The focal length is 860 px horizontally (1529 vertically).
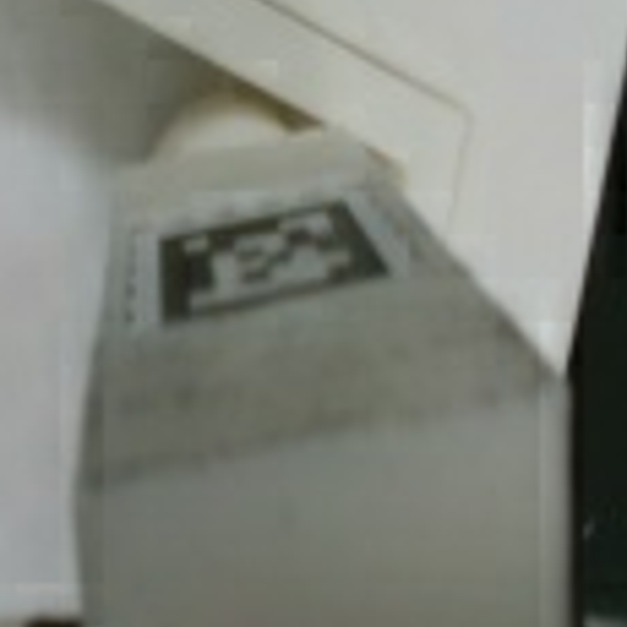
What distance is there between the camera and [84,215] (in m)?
0.14

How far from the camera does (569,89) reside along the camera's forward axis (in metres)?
0.12

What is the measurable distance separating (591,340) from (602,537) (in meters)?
0.02

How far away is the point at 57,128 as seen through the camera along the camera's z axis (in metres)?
0.14

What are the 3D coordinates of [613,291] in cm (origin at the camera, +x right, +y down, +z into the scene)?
(5.4, -0.2, 16.2)

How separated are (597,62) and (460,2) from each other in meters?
0.02

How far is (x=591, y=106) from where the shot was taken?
0.13 metres

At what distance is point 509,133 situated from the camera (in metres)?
0.12

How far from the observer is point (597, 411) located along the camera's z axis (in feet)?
0.54

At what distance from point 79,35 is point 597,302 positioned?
9.6cm

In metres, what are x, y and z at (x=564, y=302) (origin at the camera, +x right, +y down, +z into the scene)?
(0.036, -0.001, 0.128)

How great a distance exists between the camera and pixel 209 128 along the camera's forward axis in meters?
0.13

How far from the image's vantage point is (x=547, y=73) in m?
0.12

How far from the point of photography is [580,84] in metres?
0.12

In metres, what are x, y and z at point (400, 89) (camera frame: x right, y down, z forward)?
(0.012, -0.017, 0.120)
